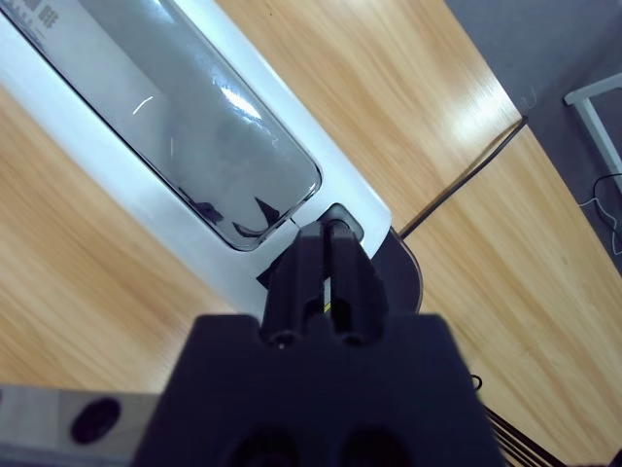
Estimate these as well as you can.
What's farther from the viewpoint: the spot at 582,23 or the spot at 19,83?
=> spot at 582,23
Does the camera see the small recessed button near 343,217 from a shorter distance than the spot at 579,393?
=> Yes.
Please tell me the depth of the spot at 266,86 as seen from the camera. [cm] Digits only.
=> 12.3
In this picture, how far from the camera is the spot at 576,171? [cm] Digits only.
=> 138.6
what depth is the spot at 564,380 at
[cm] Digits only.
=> 45.3
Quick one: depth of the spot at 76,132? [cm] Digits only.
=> 11.1
